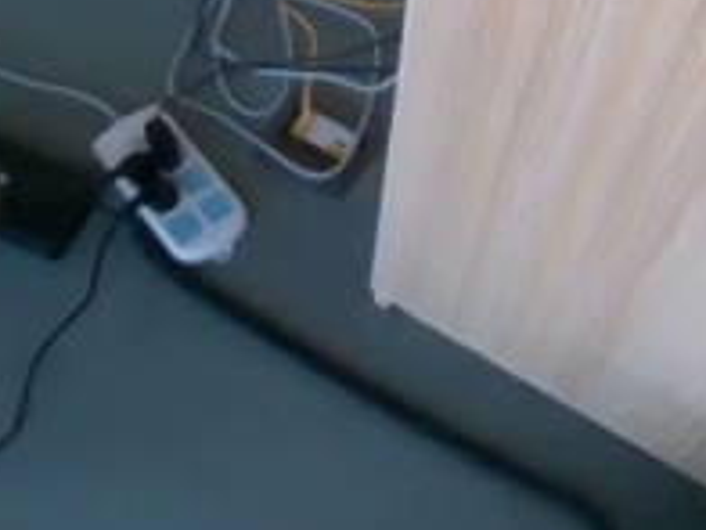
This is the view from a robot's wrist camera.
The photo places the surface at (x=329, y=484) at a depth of 104.7 centimetres.
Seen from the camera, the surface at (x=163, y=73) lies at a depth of 118.9 centimetres.
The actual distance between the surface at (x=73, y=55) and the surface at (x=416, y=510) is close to 55.5 centimetres.
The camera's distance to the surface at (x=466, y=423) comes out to 106.6 centimetres.
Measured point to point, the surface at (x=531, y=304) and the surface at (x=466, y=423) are 18.1 centimetres apart.
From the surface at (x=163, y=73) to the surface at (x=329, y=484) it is 43.7 centimetres.
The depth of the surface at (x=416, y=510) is 104.1 centimetres.
